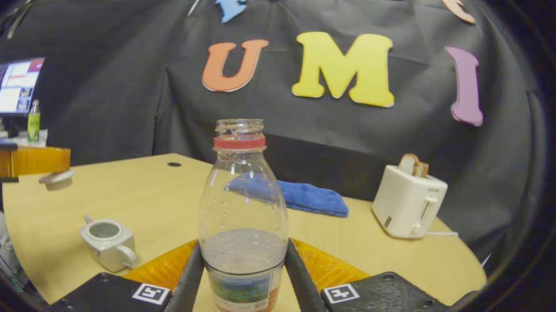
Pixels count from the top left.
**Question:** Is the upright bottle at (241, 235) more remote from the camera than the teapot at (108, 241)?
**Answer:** No

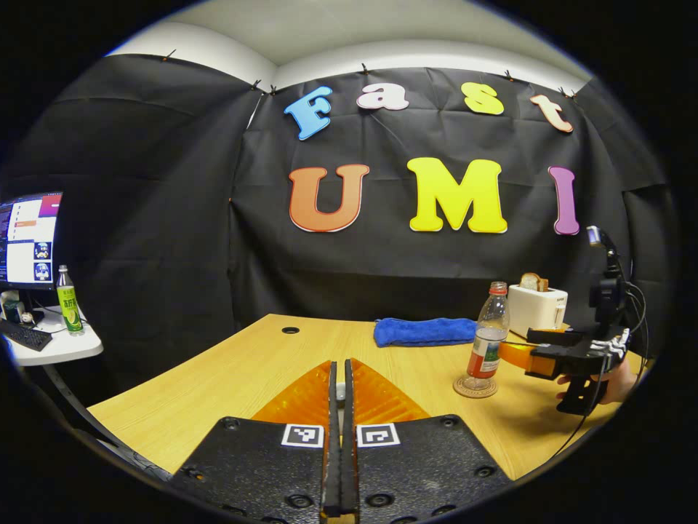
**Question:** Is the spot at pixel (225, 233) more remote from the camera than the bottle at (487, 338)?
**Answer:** Yes

